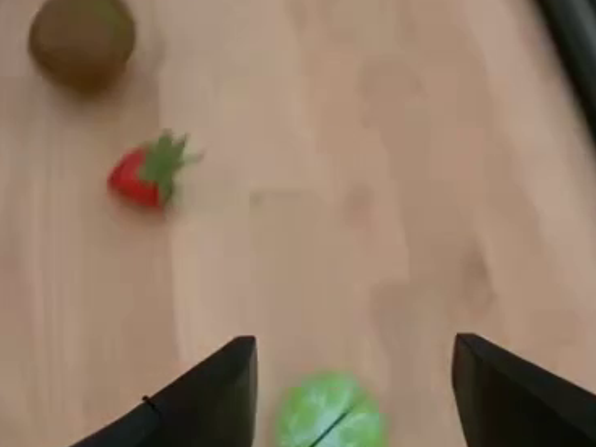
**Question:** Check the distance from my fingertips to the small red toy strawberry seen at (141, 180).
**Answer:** 198 mm

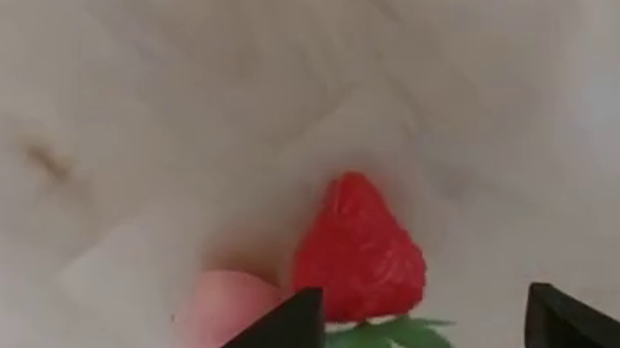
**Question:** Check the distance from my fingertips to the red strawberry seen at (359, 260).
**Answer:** 29 mm

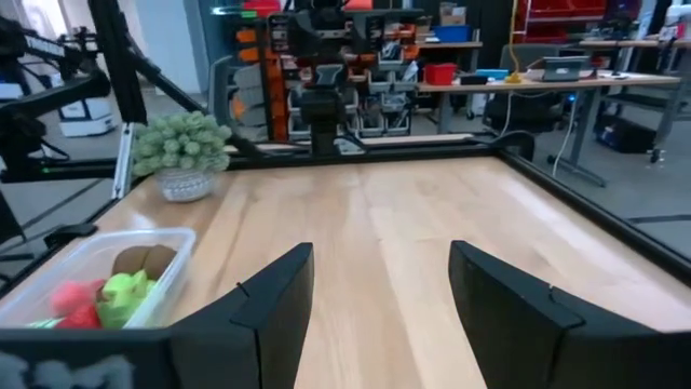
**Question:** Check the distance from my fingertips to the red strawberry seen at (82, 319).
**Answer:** 291 mm

